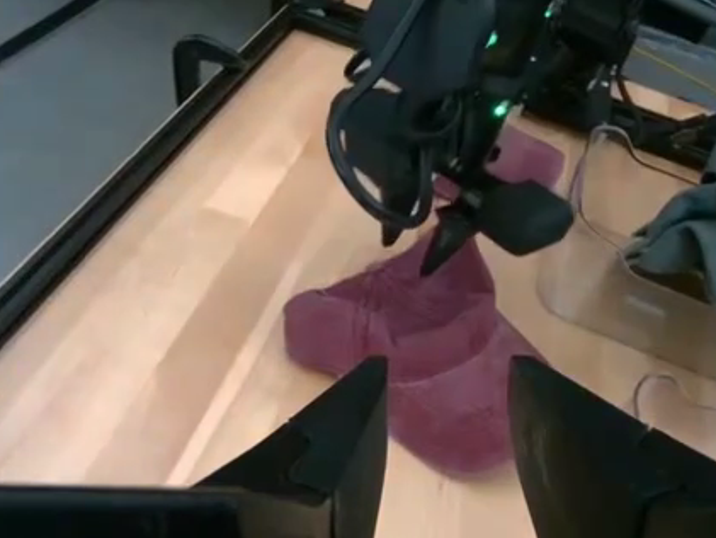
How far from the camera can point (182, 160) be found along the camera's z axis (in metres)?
0.534

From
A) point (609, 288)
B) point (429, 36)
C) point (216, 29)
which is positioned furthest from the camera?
point (216, 29)

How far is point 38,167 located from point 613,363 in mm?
1674

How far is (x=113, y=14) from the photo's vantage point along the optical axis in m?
2.211

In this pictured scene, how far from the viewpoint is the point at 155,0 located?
2.336 metres

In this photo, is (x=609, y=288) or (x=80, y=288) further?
(x=609, y=288)

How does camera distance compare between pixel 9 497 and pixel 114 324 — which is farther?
pixel 114 324

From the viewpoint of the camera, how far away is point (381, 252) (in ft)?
1.648

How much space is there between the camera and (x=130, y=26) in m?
2.183

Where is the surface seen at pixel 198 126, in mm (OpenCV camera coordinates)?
(-160, -143, 564)

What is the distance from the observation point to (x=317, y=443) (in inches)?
2.60

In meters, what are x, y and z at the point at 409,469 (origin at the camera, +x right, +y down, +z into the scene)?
(0.035, 0.138, 0.375)

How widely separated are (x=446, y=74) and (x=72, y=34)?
7.368 ft

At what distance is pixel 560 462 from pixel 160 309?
393 millimetres

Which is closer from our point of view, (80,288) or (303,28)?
(80,288)

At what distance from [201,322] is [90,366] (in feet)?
0.262

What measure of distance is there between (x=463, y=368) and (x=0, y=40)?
2236mm

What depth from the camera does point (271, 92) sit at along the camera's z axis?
2.067 ft

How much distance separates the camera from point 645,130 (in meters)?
0.685

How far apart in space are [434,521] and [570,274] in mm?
281

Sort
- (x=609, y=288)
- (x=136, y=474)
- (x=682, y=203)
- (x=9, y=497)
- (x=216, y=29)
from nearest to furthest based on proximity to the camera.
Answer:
(x=9, y=497)
(x=136, y=474)
(x=682, y=203)
(x=609, y=288)
(x=216, y=29)

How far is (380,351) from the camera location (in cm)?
40.1

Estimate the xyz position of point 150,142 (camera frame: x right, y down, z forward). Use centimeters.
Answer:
(-19.1, -11.7, 52.0)
